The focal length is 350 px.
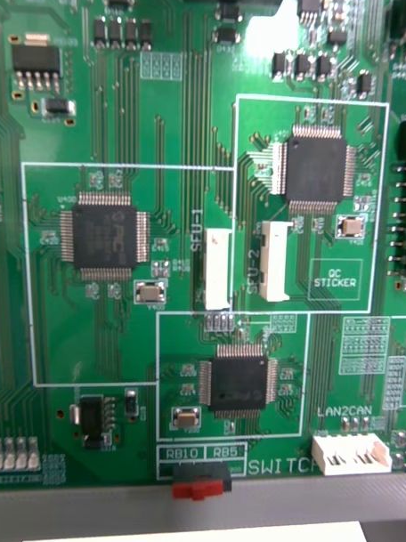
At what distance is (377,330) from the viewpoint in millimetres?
63

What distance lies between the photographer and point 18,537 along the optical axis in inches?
2.46

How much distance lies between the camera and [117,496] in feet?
0.21

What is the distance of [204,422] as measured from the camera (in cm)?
6.2

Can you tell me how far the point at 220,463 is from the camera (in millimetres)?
63

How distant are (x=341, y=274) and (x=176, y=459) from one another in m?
0.04

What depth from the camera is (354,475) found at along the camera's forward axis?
0.07m

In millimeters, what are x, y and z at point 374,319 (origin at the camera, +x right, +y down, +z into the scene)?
(31, 9, 62)

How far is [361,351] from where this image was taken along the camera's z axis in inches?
2.48

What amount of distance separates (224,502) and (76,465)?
2.9 centimetres

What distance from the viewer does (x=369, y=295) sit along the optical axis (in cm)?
6.2

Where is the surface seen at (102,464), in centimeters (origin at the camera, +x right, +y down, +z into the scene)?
(-1.8, 3.5, 6.2)

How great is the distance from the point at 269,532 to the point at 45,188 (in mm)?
259

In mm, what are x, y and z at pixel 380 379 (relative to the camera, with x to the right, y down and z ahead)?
(33, 20, 64)

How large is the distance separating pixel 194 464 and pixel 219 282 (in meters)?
0.04

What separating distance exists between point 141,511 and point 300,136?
0.07 m

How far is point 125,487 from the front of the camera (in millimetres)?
63
